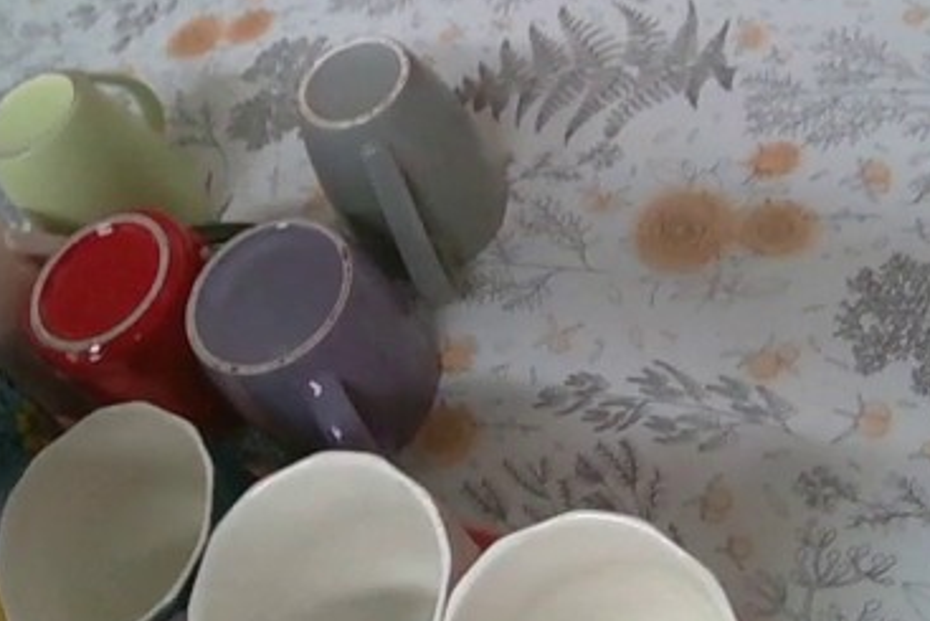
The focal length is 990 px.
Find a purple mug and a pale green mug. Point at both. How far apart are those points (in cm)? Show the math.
Purple mug: at (315, 348), depth: about 37.6 cm
Pale green mug: at (74, 158), depth: about 47.7 cm
Offset across the image: about 15.5 cm
Depth offset = 47.7 - 37.6 = 10.1 cm
Distance = sqrt(offset across the image^2 + depth offset^2) = sqrt(15.5^2 + 10.1^2) = 18.5 cm
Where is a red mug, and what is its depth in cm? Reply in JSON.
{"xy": [107, 305], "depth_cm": 42.2}
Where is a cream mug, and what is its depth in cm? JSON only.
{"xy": [333, 566], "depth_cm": 33.9}
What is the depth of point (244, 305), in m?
0.397
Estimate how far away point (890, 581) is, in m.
0.349
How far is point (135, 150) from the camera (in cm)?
49.6
